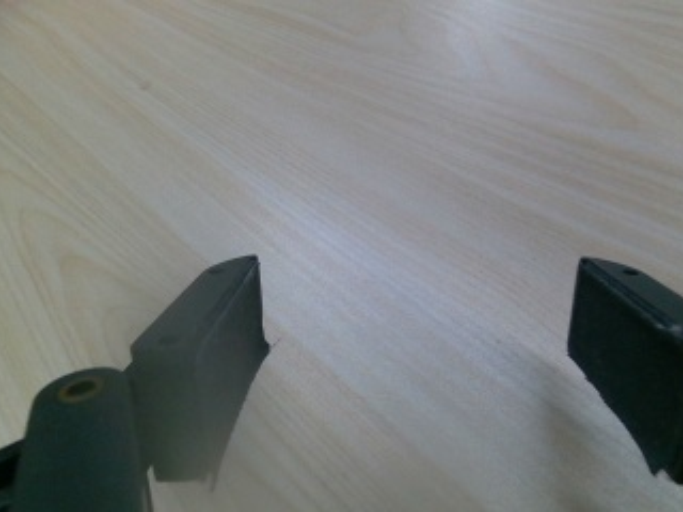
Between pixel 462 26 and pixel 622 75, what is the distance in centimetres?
7.2

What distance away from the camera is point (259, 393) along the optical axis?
0.143 metres

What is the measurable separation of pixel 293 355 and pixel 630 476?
96mm

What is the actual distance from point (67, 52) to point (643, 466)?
334 mm

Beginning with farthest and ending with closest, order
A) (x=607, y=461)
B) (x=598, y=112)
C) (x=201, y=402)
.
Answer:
(x=598, y=112) → (x=607, y=461) → (x=201, y=402)

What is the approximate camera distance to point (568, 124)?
162mm

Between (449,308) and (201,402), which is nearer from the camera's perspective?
(201,402)

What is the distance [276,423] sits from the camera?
0.137 metres

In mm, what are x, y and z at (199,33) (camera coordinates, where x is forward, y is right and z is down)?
(253, -75, -120)

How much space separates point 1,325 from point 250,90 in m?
0.138

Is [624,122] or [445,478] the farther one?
[624,122]

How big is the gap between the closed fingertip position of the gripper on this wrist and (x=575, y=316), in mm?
37

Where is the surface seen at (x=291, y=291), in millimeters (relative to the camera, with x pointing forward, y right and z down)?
(158, -16, 12)

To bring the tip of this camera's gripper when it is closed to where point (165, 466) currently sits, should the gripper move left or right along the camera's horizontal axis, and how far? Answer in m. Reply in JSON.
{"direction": "left", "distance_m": 0.044}

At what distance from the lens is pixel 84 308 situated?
17.7 cm

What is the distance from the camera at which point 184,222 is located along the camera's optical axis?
7.34 inches

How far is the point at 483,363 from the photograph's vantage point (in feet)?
0.425

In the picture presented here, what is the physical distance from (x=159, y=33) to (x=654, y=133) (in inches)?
9.85

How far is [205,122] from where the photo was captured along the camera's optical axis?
0.703 ft

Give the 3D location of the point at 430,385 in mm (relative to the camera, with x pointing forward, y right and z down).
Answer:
(131, 25, 37)

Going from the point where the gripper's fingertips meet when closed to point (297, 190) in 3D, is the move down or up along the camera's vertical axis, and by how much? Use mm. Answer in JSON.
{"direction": "up", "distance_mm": 31}

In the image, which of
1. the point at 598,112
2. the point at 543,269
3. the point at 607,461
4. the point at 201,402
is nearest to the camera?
the point at 201,402

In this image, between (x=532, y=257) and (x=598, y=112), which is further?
(x=598, y=112)

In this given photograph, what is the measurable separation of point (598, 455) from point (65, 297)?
0.186 m

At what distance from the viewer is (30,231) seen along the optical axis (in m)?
0.206

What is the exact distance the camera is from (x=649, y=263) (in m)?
0.130

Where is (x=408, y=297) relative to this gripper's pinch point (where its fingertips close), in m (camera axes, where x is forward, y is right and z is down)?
(0.034, 0.004, 0.007)
